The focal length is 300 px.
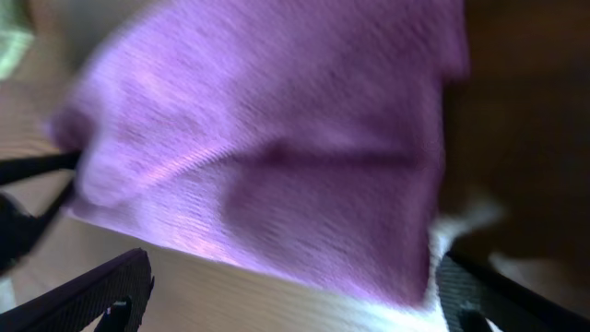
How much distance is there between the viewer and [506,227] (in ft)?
0.275

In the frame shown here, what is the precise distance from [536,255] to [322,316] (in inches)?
3.33

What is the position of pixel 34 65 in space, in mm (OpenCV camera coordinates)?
(-258, -99, 297)

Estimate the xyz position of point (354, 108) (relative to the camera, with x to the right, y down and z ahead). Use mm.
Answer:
(20, -18, 98)

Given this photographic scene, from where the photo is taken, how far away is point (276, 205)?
0.119 m

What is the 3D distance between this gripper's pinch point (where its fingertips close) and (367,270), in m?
0.026

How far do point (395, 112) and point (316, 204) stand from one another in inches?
1.67

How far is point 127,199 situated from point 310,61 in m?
0.148

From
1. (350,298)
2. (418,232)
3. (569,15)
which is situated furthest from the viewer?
(350,298)

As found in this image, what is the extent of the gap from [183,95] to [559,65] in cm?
13.7

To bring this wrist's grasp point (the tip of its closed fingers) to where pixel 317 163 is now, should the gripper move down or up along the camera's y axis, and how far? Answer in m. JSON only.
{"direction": "up", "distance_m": 0.035}

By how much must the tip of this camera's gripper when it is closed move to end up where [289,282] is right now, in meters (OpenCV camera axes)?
(-0.001, 0.020, 0.044)

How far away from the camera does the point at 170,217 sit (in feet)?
0.531

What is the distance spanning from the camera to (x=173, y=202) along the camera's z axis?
15.9 cm

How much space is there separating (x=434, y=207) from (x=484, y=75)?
41 millimetres

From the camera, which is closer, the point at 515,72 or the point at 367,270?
the point at 515,72

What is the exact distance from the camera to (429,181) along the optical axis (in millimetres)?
91

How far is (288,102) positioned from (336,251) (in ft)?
0.185

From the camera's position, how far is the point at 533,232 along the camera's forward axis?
0.264ft

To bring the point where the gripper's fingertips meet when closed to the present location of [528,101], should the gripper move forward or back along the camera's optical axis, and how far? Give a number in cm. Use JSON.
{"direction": "back", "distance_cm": 1.8}

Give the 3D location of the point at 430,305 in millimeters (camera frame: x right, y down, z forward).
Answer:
(47, 48, 101)

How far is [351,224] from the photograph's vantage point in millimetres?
103

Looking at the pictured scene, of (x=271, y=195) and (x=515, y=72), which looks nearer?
(x=515, y=72)

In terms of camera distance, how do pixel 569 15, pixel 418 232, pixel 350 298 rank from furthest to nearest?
pixel 350 298, pixel 418 232, pixel 569 15

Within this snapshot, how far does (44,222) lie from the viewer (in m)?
0.195

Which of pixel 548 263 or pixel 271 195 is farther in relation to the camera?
pixel 271 195

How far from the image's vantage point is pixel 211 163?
143 millimetres
